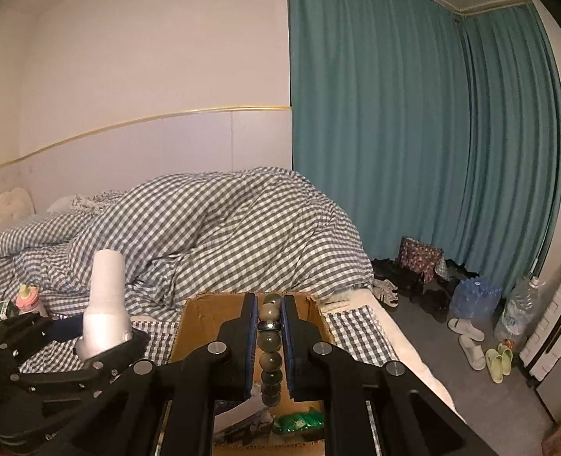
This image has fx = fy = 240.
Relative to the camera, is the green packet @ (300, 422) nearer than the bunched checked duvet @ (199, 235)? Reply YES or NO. YES
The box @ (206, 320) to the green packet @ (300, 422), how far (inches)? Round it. 10 inches
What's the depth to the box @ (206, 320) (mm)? 418 millimeters
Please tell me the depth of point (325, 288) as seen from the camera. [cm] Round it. 53 centimeters
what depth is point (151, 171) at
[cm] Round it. 122 centimeters
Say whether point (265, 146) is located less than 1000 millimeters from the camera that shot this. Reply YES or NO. NO
